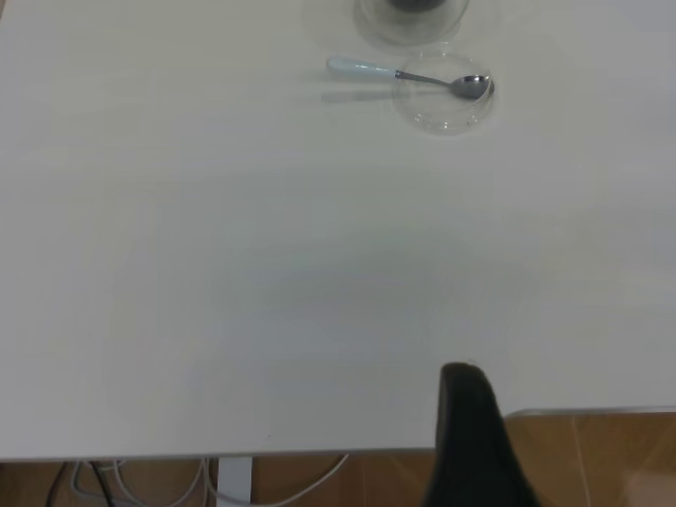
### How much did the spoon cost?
Can't tell from the photo

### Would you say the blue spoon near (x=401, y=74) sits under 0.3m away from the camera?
No.

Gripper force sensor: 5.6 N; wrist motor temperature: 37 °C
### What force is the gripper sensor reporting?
The gripper force sensor reports 5.6 N.

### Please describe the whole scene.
The view looks down on a mostly empty white table, with a spoon lying across a small clear dish near the top and part of a clear container with something dark in it just beyond. A dark, blurry shape sticks up at the bottom of the view, probably part of the gripper. Below the table's edge there is a brown floor and some loose cables.

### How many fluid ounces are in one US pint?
16 US fluid ounces

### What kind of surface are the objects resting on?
A plain white tabletop

